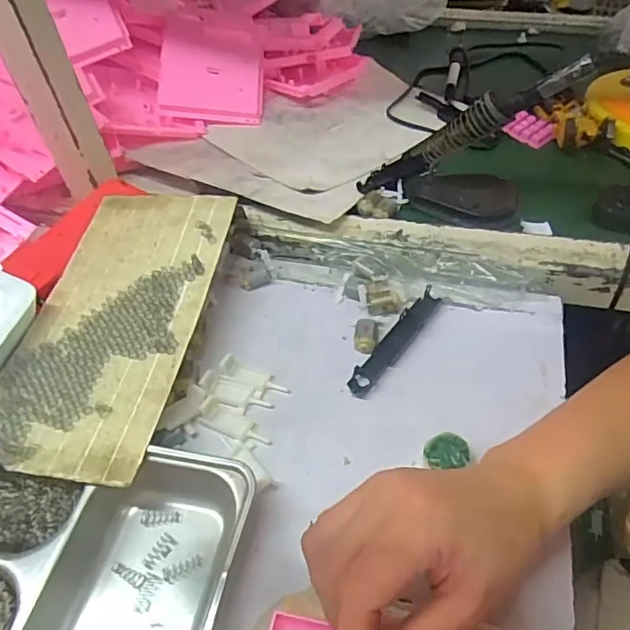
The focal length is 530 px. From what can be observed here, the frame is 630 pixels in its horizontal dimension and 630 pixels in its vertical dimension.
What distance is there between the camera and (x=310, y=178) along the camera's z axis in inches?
23.19

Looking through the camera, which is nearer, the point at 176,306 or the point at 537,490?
the point at 537,490

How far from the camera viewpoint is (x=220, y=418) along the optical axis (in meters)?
0.422

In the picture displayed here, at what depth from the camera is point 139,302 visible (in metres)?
0.445

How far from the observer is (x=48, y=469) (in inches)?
14.42

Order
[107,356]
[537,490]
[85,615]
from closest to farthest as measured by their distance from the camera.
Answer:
[537,490] → [85,615] → [107,356]

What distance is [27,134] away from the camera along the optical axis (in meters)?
0.552

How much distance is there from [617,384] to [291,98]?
55.5 cm

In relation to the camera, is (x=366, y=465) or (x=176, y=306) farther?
(x=176, y=306)

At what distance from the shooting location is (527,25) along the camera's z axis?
2.725 ft

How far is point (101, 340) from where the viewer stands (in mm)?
426

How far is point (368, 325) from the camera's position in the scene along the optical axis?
1.484 feet

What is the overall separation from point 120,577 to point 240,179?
1.293 feet

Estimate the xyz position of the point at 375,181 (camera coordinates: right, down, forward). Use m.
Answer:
(0.067, -0.146, 0.572)

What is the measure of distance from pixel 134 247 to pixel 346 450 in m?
0.260

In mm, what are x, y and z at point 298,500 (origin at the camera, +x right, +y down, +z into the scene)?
(-11, 131, 380)

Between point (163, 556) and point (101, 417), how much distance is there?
0.104m

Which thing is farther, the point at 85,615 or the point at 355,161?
the point at 355,161

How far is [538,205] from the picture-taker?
0.562 meters

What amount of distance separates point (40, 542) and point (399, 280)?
1.131ft

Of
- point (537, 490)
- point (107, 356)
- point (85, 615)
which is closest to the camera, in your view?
point (537, 490)

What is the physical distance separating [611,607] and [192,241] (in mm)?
448

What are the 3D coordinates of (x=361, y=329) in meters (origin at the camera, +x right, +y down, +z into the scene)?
(0.040, 0.012, 0.451)
